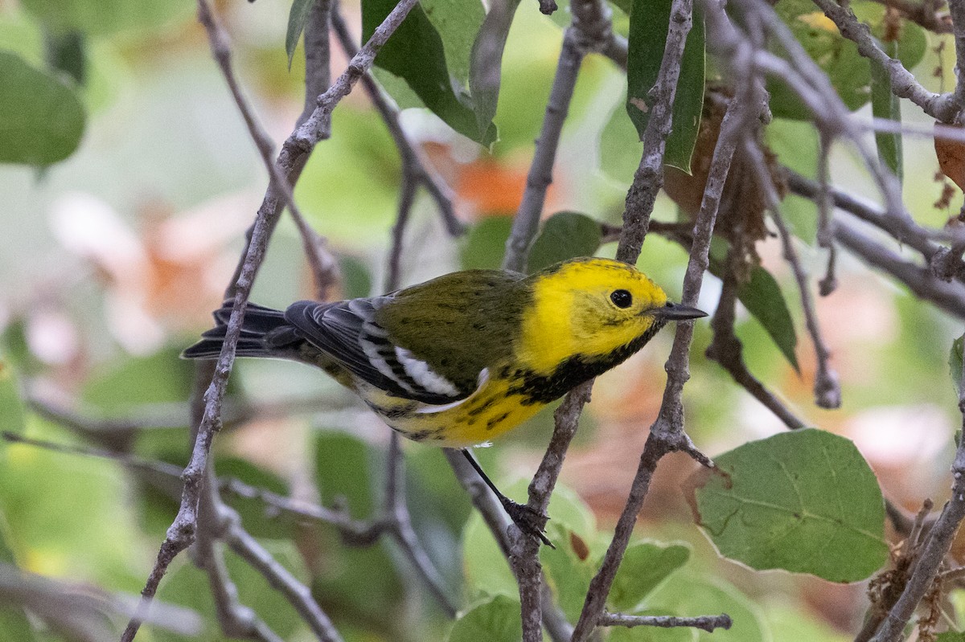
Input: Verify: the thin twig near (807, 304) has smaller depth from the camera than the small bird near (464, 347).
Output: Yep
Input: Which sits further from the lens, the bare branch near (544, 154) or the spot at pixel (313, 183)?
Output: The spot at pixel (313, 183)
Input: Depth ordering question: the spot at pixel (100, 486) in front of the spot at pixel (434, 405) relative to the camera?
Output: Nope
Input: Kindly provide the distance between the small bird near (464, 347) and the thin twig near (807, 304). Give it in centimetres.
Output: Roughly 9.0 cm
